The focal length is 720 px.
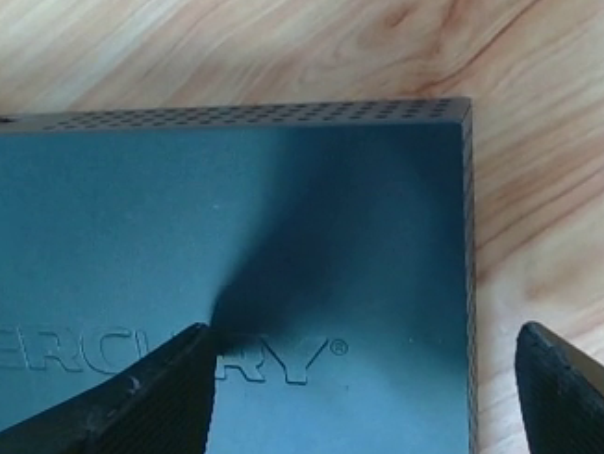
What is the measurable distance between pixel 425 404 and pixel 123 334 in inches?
2.59

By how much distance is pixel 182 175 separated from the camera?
0.14 meters

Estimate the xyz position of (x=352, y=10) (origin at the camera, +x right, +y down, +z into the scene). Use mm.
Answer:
(11, -44, 147)

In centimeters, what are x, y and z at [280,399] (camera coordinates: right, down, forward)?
(-0.4, 3.6, 15.1)

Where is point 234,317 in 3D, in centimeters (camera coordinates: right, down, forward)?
(-1.3, 1.8, 14.7)

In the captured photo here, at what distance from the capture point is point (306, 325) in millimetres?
143

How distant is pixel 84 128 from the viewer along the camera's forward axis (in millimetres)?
150

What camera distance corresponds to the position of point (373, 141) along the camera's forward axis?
127 millimetres

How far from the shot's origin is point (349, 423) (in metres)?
0.15

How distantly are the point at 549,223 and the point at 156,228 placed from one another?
0.266 feet

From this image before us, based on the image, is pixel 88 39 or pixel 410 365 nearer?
pixel 410 365

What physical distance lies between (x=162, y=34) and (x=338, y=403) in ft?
0.29

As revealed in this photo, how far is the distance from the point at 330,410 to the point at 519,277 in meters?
0.05

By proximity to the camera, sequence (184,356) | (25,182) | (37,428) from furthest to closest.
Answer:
(25,182) > (184,356) > (37,428)

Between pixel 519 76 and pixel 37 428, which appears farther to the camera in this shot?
pixel 519 76

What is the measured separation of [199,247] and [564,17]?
3.30 inches

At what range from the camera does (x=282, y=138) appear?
5.19 inches

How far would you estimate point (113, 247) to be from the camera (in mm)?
150

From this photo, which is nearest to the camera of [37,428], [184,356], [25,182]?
[37,428]

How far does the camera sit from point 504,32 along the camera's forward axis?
0.456ft

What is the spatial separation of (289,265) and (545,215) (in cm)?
5.5

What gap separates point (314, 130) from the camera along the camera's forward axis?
13.0 cm
